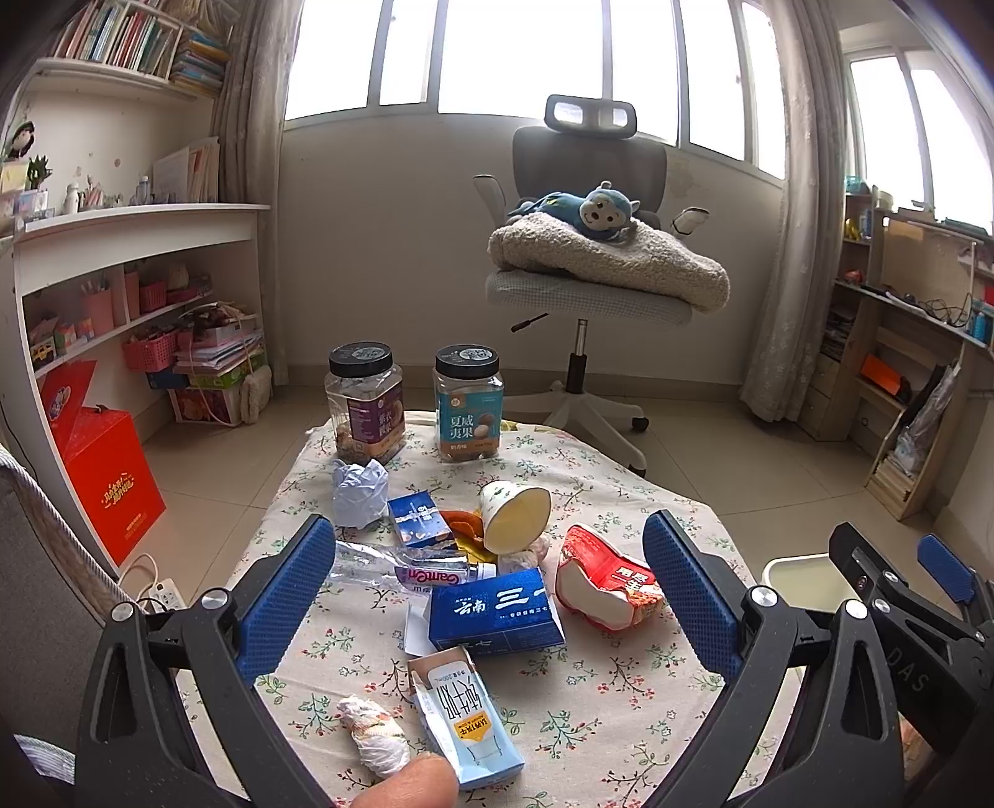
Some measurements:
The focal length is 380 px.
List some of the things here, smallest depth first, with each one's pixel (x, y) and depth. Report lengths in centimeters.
- light blue milk carton: [460, 717], 22.0 cm
- small blue box: [514, 612], 27.9 cm
- red food package: [614, 590], 30.6 cm
- clear plastic bottle: [399, 569], 32.6 cm
- paper cup: [514, 515], 37.8 cm
- crumpled white tissue: [532, 556], 38.1 cm
- crumpled white tissue: [360, 496], 42.0 cm
- small blue box: [418, 521], 43.0 cm
- plastic jar: [363, 388], 50.4 cm
- plastic jar: [469, 385], 52.8 cm
- blue plush toy: [606, 211], 73.0 cm
- dark blue box: [166, 379], 96.8 cm
- office chair: [582, 143], 101.3 cm

